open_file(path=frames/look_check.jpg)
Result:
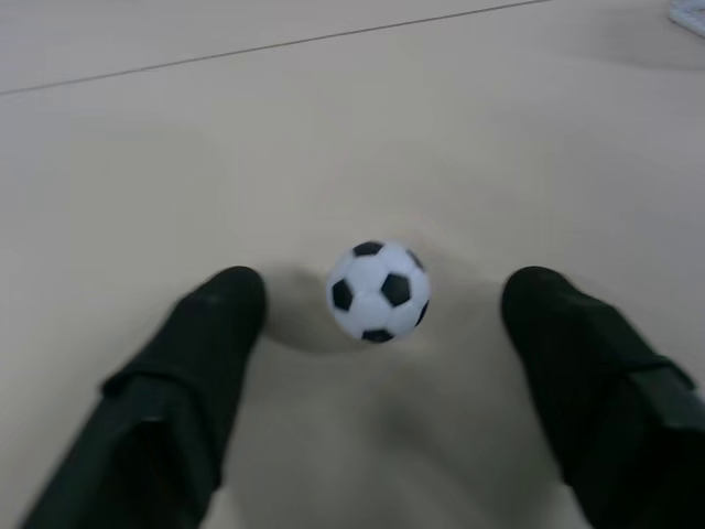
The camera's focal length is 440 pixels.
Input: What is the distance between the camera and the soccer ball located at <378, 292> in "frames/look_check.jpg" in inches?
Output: Approx. 3.4 inches
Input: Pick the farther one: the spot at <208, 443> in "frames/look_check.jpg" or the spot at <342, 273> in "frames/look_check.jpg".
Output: The spot at <342, 273> in "frames/look_check.jpg"
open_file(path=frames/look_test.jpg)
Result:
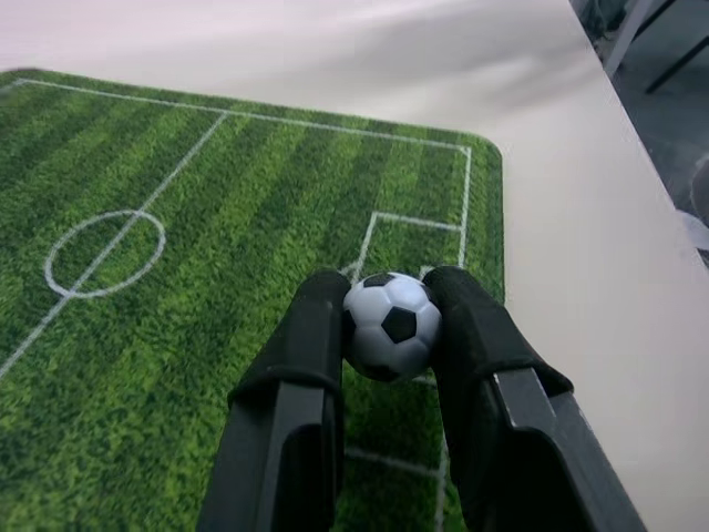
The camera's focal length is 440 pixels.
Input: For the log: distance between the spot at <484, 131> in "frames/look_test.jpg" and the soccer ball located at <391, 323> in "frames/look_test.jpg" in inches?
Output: Approx. 4.9 inches
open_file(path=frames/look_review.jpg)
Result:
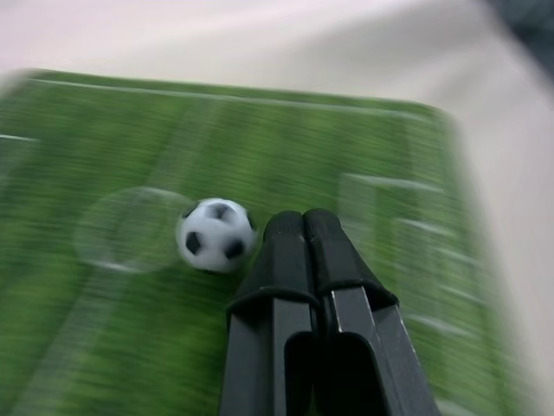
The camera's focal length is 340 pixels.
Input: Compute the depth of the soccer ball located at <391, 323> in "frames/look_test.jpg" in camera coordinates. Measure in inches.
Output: Approx. 3.2 inches
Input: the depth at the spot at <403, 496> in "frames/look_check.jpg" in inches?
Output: Approx. 3.1 inches
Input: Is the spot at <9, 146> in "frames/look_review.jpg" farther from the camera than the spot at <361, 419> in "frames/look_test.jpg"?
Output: Yes
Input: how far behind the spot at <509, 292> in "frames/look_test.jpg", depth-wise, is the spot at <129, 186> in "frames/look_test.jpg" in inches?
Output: Approx. 1.1 inches
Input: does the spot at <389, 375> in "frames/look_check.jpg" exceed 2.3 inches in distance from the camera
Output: Yes
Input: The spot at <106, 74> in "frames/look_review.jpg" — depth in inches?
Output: Approx. 7.9 inches
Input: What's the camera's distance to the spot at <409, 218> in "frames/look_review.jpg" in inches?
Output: Approx. 4.8 inches
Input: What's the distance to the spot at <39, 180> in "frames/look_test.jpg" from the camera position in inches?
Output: Approx. 6.0 inches
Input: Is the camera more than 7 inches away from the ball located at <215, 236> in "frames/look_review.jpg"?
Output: No
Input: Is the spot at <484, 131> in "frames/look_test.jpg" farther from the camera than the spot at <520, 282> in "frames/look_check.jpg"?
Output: Yes
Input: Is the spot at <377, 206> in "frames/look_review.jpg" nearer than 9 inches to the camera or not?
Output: Yes
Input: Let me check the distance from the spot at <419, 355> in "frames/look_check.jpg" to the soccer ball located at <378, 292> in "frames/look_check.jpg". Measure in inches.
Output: Approx. 0.8 inches
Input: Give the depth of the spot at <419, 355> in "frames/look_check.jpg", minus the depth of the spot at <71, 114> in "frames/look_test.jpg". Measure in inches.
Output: -3.5 inches
